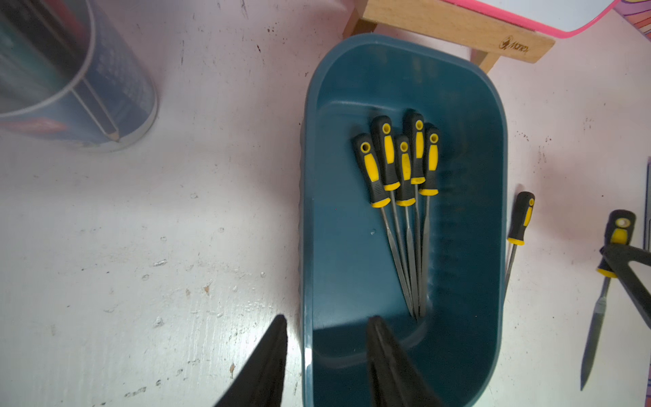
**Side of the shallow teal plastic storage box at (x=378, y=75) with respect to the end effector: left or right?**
In the photo, the shallow teal plastic storage box at (x=378, y=75) is found to the right of the gripper.

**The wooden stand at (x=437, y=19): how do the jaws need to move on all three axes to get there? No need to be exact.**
For the jaws to reach the wooden stand at (x=437, y=19), they need to travel 8 centimeters right, 12 centimeters up and 14 centimeters forward.

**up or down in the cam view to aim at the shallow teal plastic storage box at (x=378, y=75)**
From the wrist cam's viewpoint, getting the tool on the shallow teal plastic storage box at (x=378, y=75) means going up.

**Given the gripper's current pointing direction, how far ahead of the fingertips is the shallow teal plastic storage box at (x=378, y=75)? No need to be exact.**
The gripper's remaining advance to be level with the shallow teal plastic storage box at (x=378, y=75) is 13 centimeters.

